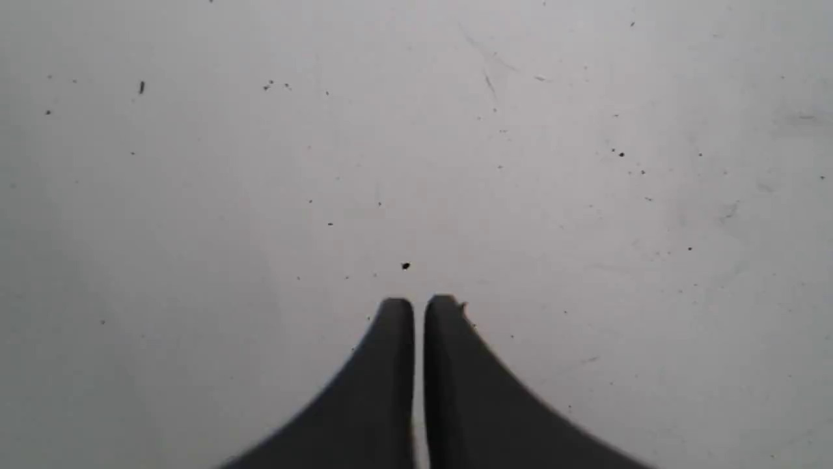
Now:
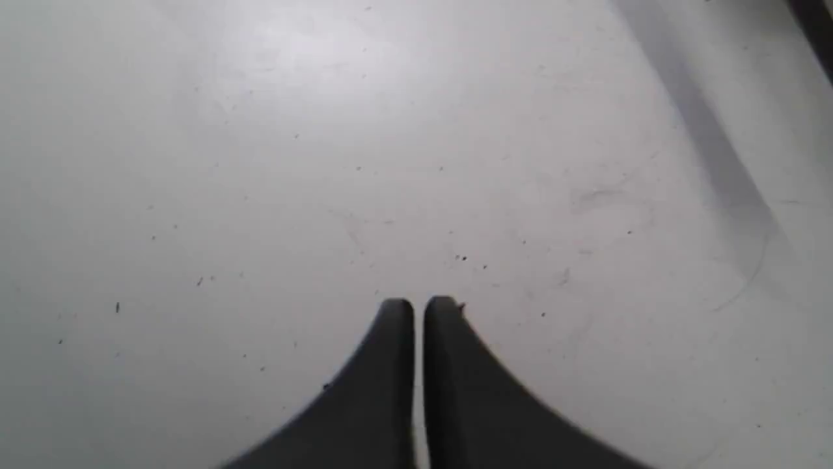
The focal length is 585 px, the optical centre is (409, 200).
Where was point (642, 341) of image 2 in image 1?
[783, 307]
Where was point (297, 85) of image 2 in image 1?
out of view
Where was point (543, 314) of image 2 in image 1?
[687, 249]
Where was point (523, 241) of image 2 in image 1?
[698, 153]
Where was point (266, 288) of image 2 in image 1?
[356, 121]
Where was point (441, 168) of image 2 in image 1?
[632, 23]
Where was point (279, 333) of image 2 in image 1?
[359, 186]
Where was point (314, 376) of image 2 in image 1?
[391, 252]
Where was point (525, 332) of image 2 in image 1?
[659, 265]
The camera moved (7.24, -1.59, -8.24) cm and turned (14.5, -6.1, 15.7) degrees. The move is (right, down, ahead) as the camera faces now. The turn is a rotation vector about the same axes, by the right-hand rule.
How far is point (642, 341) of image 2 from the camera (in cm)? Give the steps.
In image 1: (783, 307)
Lens distortion: small
With the camera's turn undone = (783, 307) rotated by (-14.5, 6.1, -15.7) degrees = (944, 350)
Parallax in x = 944 - 642 = 302 px
Pixels from centre = 944 - 409 = 535 px
Depth = (focal length × move right - pixels from centre × move ahead) / parallax = (585 × 7.24 - 535 × (-8.24)) / 302 = (4235.4 - (-4408.4)) / 302 = 8643.8 / 302 = 28.6 cm
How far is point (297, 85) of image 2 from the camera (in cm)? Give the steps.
In image 1: out of view, so can't triangulate
Depth ≈ 29.6 cm
